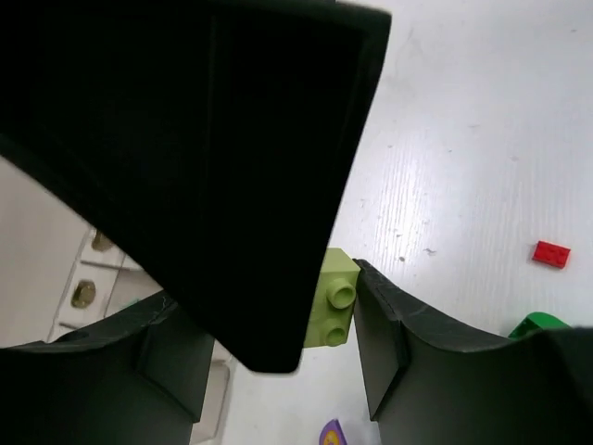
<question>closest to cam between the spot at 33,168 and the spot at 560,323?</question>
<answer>The spot at 33,168</answer>
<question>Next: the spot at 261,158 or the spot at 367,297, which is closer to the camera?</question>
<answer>The spot at 261,158</answer>
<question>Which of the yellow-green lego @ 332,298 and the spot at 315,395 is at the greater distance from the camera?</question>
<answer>The spot at 315,395</answer>
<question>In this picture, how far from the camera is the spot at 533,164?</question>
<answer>0.336 metres</answer>
